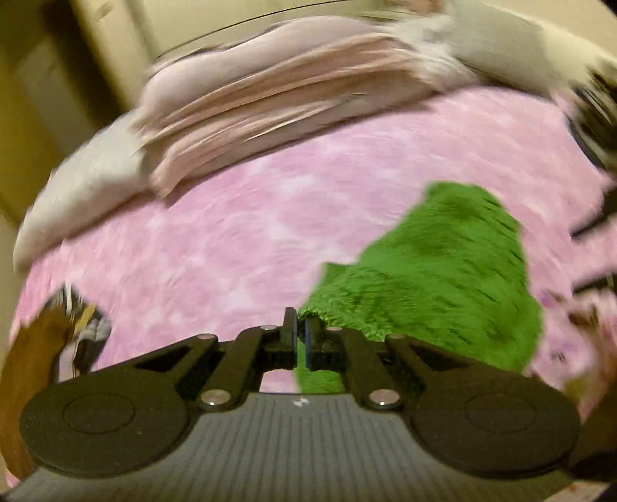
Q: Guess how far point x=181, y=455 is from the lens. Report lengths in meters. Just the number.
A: 0.044
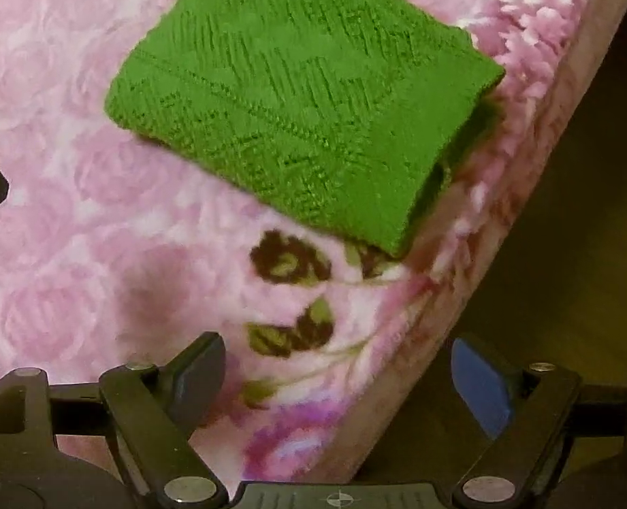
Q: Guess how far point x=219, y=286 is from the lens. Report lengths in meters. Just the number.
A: 0.376
